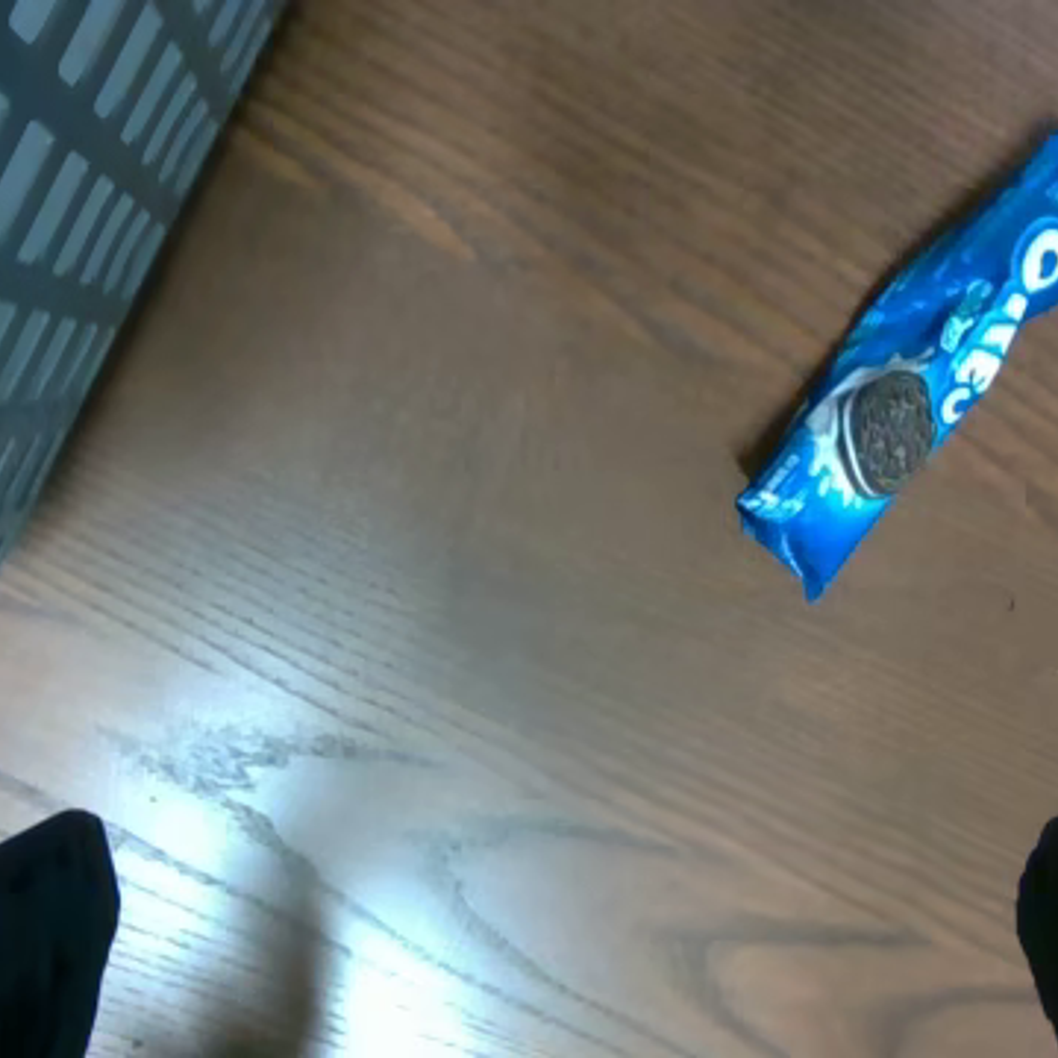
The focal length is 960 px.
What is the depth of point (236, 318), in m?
0.351
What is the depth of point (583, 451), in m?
0.371
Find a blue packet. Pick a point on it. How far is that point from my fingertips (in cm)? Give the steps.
Where the fingertips would meet: at (552, 869), depth ≈ 9.5 cm
Blue packet: at (1030, 254), depth ≈ 34.0 cm
Forward = object depth - fingertip depth = 34.0 - 9.5 = 24.5 cm
Right of the fingertips ≈ 16.8 cm
Down from the fingertips ≈ -13.3 cm
Straight-line distance = sqrt(forward^2 + right^2 + down^2) = sqrt(24.5^2 + 16.8^2 + (-13.3)^2) = 32.5 cm
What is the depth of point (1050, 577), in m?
0.399
